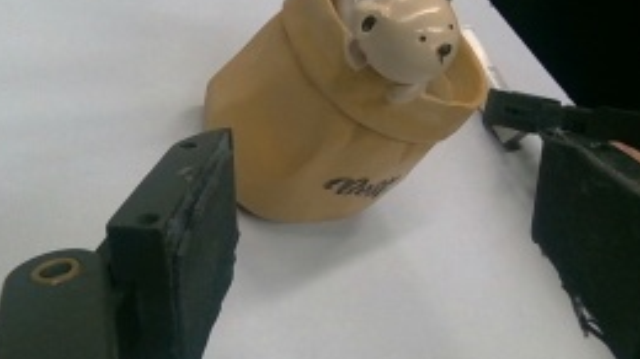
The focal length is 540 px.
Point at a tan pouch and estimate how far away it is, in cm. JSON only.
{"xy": [331, 143], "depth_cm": 17.1}
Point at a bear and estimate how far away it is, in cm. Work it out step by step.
Pixel: (402, 43)
Edges: (351, 64), (456, 22)
Apparent span = √((456 − 351)² + (64 − 22)²) = 113 px
Physical span ≈ 3.1 cm
Distance from the camera = focal length × physical span ÷ apparent span = 540 × 3.1 ÷ 113 = 14.8 cm
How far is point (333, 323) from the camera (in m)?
0.19
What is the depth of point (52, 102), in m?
0.18
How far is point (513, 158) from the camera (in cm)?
36.2
